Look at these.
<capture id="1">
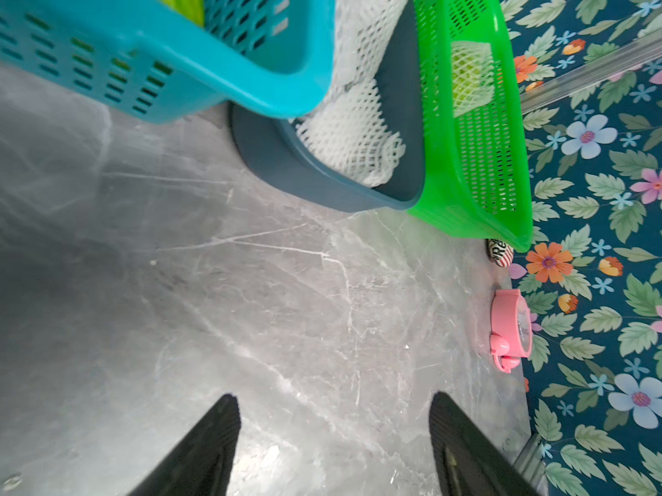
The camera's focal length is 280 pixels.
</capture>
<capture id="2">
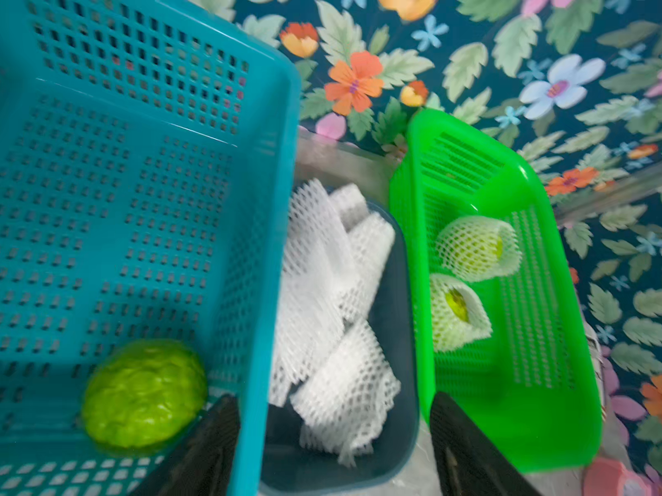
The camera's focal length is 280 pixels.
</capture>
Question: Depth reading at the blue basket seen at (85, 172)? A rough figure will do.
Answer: 25 cm.

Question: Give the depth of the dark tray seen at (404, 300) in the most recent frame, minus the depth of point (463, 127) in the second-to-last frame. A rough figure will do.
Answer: -17 cm.

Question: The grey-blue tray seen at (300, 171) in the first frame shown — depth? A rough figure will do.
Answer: 17 cm.

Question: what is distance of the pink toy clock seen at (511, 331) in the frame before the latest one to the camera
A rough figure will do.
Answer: 48 cm.

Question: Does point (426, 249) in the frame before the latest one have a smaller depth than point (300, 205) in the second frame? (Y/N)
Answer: N.

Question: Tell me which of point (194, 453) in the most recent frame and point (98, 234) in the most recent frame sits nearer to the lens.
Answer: Point (194, 453) in the most recent frame.

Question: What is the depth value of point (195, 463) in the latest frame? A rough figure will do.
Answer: 7 cm.

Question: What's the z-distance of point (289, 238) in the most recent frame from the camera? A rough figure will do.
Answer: 24 cm.

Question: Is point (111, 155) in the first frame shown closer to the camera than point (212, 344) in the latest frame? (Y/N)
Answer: Y.

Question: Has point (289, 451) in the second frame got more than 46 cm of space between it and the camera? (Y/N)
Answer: N.

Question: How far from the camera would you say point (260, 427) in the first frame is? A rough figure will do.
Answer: 18 cm.

